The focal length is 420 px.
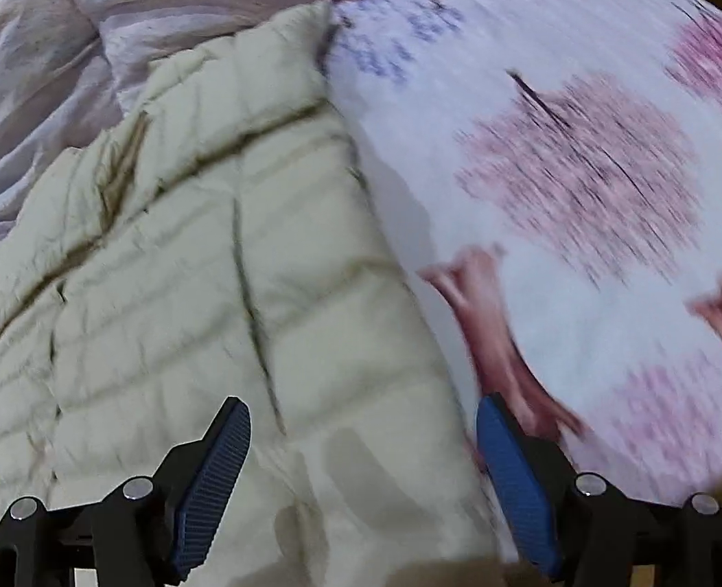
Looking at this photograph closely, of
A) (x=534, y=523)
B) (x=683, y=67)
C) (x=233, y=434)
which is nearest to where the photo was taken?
(x=534, y=523)

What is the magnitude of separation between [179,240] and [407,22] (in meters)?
0.259

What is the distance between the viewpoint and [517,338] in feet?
0.511

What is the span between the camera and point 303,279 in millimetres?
171

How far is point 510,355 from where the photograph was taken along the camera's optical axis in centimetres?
15.4

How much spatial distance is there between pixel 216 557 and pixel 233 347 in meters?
0.090

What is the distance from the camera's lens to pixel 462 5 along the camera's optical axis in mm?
293

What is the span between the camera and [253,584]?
125 mm

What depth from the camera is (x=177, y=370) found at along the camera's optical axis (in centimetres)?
18.6

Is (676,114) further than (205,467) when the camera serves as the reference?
Yes

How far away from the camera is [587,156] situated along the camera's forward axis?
0.586ft

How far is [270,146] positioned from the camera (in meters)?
0.238

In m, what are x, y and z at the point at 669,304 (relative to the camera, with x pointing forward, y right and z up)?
(0.134, 0.120, -0.004)

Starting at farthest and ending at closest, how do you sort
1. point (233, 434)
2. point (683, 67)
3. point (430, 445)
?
point (683, 67), point (430, 445), point (233, 434)

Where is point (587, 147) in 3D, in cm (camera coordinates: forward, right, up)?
(18.1, 11.3, 7.3)

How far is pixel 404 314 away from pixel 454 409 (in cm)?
3.9

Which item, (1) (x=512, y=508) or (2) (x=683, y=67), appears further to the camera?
(2) (x=683, y=67)

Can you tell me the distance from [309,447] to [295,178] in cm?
12.6

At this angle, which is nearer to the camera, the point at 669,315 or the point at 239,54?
the point at 669,315

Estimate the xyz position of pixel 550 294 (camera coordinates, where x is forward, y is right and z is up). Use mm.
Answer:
(158, 76, 0)

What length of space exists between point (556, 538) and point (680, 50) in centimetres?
29.2

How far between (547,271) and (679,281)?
2.29 inches

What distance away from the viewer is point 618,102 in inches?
7.28
